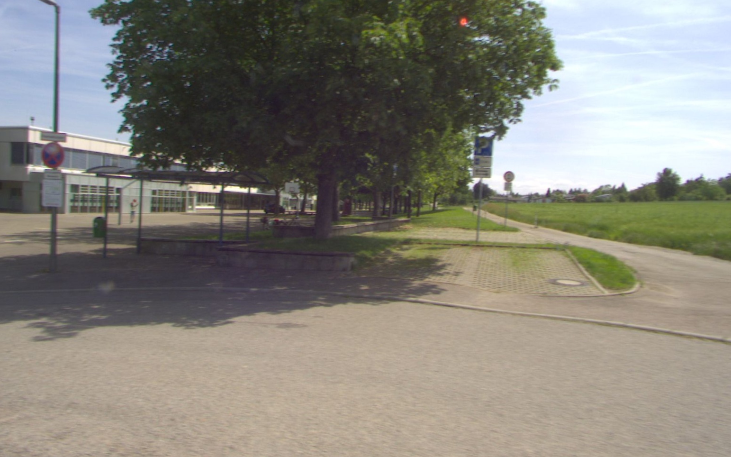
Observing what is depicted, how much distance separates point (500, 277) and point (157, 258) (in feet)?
31.8

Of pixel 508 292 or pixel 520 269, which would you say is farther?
pixel 520 269

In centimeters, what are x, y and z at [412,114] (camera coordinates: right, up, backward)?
(115, 268, -1140)

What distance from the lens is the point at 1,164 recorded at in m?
46.0

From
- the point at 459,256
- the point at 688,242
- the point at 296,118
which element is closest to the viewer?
the point at 296,118

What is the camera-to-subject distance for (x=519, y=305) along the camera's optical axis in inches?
309

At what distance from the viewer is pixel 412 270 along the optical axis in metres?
11.1

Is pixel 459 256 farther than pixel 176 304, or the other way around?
pixel 459 256

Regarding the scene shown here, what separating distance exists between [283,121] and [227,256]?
388cm

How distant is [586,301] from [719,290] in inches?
133

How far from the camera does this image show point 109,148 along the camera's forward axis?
51993mm

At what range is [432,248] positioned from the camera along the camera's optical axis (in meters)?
14.4

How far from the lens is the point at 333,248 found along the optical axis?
1243cm

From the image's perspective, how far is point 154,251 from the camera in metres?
15.2

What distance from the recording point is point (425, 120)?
12337 mm

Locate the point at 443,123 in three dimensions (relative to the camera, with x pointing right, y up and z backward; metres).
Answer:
(2.02, 2.66, -12.26)

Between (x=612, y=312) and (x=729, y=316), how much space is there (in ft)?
4.82

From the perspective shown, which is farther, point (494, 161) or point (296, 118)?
point (494, 161)

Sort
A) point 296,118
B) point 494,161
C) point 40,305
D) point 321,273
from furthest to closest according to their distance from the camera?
point 494,161 > point 321,273 > point 296,118 > point 40,305

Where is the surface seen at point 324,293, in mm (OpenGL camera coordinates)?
(-771, -1151, -8594)

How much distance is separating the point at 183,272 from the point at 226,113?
3.79m

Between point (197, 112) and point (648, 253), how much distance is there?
47.9ft

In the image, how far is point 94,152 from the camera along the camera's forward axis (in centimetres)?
5031
